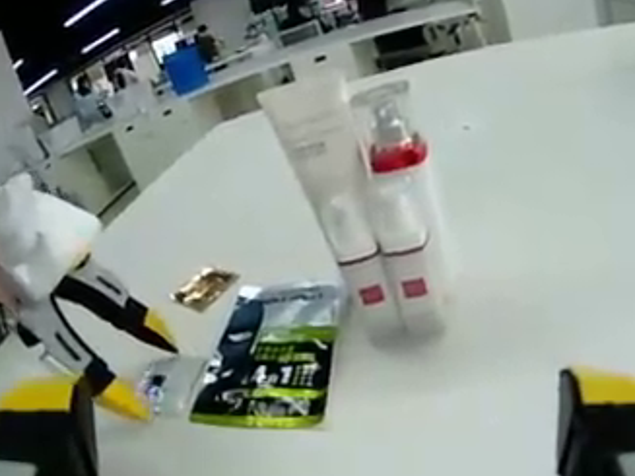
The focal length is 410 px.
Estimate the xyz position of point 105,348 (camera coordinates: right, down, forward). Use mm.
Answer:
(-237, 130, 404)

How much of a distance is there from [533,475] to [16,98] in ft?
16.845

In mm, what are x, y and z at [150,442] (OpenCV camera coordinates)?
(-131, 165, 276)

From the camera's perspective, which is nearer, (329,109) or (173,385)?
(329,109)

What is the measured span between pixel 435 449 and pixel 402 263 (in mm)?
116

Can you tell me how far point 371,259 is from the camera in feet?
0.816

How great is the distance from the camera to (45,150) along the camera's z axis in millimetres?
3255

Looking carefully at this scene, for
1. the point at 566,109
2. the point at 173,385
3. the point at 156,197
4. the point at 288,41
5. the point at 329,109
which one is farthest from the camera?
the point at 288,41

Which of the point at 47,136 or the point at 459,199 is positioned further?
the point at 47,136

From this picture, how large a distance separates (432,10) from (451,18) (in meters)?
0.626

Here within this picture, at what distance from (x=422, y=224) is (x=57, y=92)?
6171mm

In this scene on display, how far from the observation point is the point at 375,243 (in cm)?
24.6

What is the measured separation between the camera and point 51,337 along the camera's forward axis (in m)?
0.245

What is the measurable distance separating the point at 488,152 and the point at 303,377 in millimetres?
360

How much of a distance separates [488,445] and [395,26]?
259.5 centimetres

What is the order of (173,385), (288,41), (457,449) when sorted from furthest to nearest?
(288,41), (173,385), (457,449)

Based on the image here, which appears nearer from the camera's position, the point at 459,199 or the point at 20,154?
the point at 459,199

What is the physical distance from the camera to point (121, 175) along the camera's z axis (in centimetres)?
376.0

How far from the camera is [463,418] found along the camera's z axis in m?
0.216

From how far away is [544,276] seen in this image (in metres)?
0.280

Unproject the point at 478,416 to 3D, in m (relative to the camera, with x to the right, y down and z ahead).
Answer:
(0.094, 0.108, 0.212)

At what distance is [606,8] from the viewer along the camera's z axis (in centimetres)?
223.9

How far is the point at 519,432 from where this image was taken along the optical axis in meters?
0.192
